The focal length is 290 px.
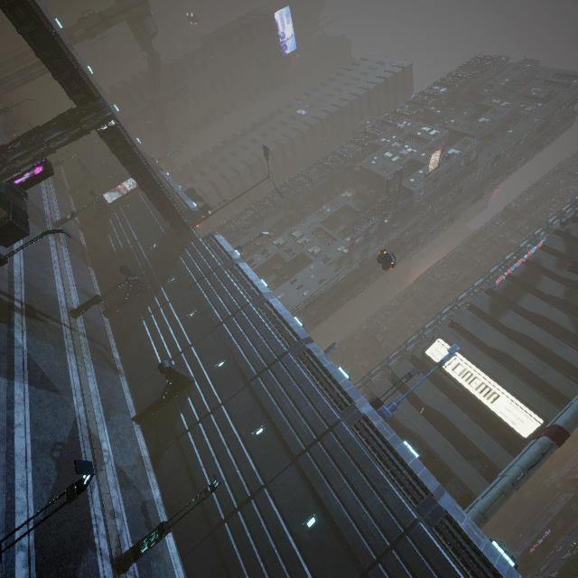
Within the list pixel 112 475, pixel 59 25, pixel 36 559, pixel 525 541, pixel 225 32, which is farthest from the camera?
pixel 225 32

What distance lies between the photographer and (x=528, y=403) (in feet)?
84.8

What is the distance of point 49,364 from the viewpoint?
17.3m

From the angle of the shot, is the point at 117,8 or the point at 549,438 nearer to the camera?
the point at 549,438

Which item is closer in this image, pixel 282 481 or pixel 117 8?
pixel 282 481

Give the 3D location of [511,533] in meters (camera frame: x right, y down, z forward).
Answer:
(35.89, 39.39, 46.59)

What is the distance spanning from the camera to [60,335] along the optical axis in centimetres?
2014

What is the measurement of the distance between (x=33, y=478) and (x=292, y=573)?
512 inches

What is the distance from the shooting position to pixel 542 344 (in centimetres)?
2820

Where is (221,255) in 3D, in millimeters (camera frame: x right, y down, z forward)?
(-7028, -3538, 30188)

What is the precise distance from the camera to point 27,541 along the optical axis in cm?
1048

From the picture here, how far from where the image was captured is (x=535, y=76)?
5741 centimetres

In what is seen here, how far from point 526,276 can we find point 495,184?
106ft

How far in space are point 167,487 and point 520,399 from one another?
2949cm

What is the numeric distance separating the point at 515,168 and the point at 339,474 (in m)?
66.3

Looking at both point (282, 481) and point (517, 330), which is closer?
point (282, 481)

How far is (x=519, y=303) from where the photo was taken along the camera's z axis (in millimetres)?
30906

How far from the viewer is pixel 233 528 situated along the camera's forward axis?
16.4 metres

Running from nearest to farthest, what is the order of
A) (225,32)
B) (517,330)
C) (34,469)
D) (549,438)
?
(34,469)
(549,438)
(517,330)
(225,32)

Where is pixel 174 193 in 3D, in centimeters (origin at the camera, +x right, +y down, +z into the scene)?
(-1554, -1296, 3931)

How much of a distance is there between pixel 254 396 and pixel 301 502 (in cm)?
694

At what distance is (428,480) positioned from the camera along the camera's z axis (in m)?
16.1

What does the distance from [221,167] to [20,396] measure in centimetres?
6342
